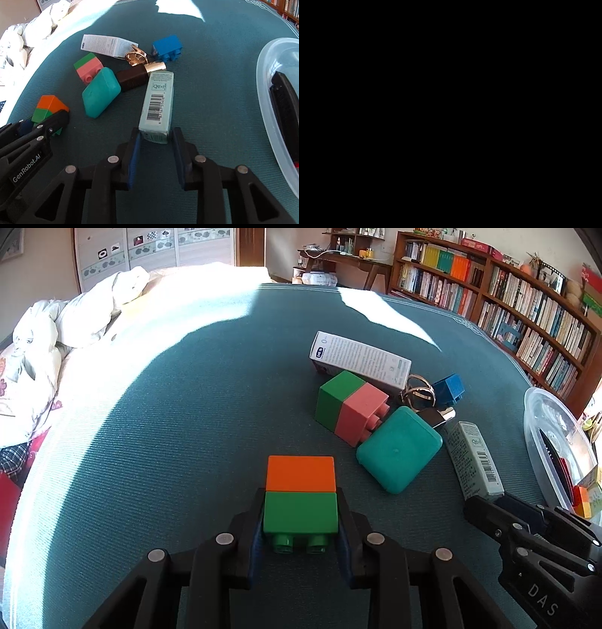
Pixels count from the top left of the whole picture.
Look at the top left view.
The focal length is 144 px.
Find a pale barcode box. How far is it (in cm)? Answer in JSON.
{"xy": [158, 103], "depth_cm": 12.1}
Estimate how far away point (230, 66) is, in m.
0.159
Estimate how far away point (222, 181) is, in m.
0.062
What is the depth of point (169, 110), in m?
0.116
